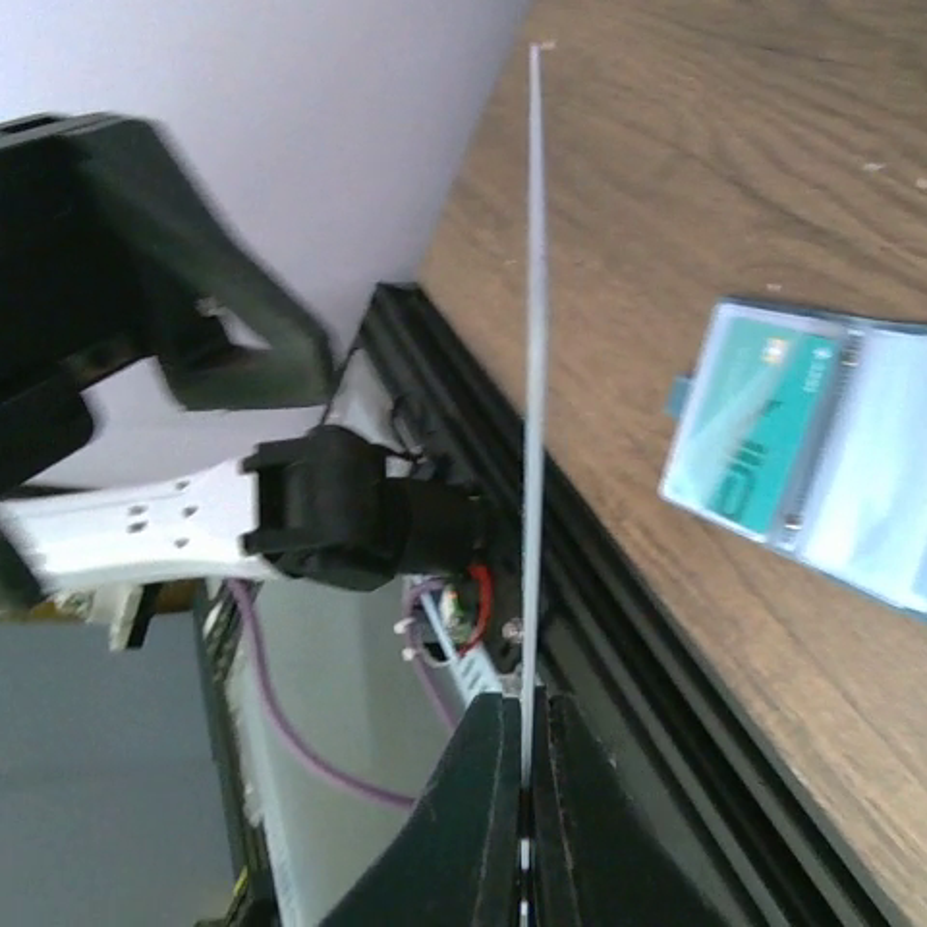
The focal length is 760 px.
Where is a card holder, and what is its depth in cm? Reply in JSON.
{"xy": [871, 449], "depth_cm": 28.6}
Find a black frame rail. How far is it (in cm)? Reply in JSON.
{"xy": [781, 868], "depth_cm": 31.1}
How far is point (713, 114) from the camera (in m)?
0.392
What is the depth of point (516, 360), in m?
0.509
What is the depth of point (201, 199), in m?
0.154
